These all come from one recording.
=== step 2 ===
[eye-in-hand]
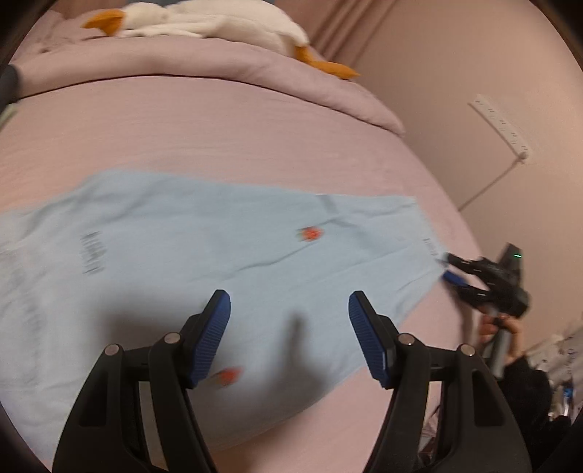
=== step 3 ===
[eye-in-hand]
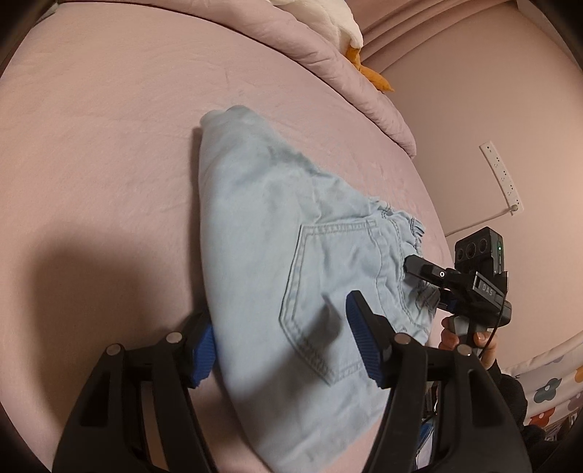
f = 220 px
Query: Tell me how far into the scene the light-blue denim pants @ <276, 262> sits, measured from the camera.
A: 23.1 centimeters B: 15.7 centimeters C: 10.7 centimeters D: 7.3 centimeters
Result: C
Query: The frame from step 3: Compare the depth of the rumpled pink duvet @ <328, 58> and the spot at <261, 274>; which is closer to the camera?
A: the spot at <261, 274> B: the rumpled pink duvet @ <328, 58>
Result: A
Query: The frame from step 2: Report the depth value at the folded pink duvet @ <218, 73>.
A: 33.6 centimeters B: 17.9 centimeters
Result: A
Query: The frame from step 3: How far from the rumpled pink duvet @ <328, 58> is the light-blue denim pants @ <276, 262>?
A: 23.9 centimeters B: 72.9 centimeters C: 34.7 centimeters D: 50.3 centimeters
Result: D
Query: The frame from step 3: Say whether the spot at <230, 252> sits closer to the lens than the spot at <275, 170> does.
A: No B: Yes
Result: B
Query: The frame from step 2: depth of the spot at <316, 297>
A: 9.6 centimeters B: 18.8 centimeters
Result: B
